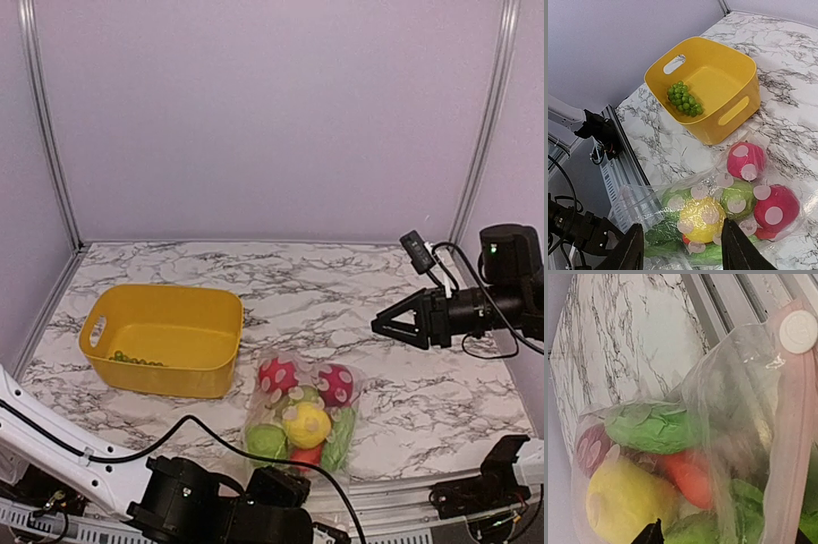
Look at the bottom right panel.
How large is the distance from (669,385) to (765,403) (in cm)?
11.7

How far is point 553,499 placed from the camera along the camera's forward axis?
714mm

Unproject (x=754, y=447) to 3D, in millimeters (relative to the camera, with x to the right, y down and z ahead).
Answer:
(50, 27, 176)

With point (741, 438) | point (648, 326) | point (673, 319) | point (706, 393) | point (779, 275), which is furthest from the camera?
point (648, 326)

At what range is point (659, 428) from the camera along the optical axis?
20.3cm

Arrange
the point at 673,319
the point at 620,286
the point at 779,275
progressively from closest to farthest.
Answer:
1. the point at 779,275
2. the point at 673,319
3. the point at 620,286

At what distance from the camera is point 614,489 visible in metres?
0.191

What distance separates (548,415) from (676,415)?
74.2 cm

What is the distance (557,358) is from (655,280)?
1.849ft

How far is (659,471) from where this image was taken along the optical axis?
0.204 meters

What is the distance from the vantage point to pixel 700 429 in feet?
0.662

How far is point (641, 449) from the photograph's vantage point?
0.695 ft

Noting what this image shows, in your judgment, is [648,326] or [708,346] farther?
[648,326]

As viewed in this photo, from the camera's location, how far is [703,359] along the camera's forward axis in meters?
0.209

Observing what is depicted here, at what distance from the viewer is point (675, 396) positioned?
0.251 metres

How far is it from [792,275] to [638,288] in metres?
0.202

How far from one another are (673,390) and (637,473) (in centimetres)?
9.1

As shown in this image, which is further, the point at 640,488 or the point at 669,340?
the point at 669,340

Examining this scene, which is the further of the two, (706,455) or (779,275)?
(706,455)

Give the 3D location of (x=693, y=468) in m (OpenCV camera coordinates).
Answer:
(0.008, 0.044, 0.192)

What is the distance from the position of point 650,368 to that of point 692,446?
12.2 centimetres

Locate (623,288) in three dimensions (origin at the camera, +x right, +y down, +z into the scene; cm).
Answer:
(-8.5, -16.1, 32.0)

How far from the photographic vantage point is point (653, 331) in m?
0.271
